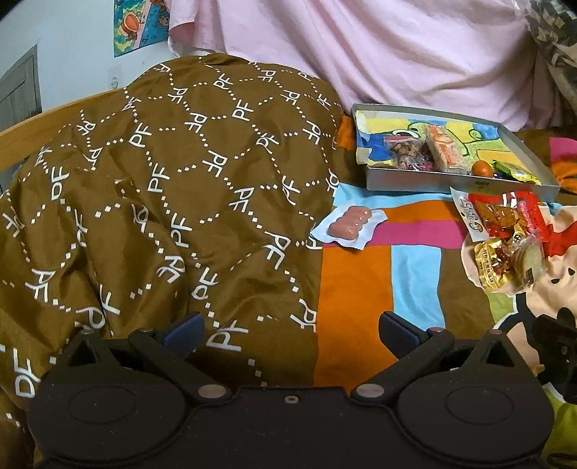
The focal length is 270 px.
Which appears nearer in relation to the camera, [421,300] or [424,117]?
[421,300]

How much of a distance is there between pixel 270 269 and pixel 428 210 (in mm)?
216

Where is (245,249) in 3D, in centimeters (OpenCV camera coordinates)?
(-4.2, 0.0, 24.3)

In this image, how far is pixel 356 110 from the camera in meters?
0.474

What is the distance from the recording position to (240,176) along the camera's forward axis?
29.8 centimetres

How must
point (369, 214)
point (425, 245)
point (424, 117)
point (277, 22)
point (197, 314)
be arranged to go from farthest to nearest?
1. point (424, 117)
2. point (277, 22)
3. point (369, 214)
4. point (425, 245)
5. point (197, 314)

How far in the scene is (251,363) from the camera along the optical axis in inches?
6.59

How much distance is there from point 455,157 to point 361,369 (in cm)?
29.8

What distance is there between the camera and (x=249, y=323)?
0.194 metres

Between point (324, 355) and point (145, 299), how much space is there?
0.486ft

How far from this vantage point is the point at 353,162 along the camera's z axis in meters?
0.391

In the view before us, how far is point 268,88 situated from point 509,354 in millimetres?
415

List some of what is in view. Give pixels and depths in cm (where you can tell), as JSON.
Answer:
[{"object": "small orange", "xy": [482, 168], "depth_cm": 29.2}, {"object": "pink sausage pack", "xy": [347, 223], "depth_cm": 29.7}, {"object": "brown quilt", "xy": [162, 180], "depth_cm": 26.7}, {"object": "clear-wrapped cookie", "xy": [528, 257]}, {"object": "gold pack", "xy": [490, 261], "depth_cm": 26.1}, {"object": "grey shallow box", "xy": [407, 180], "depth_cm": 31.9}]

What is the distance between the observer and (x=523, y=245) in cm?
23.3

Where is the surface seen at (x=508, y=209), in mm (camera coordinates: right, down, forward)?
(294, -54, 278)

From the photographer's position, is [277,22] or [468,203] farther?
[277,22]

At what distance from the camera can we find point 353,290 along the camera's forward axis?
258 millimetres

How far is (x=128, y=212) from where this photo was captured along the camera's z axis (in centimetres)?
19.2
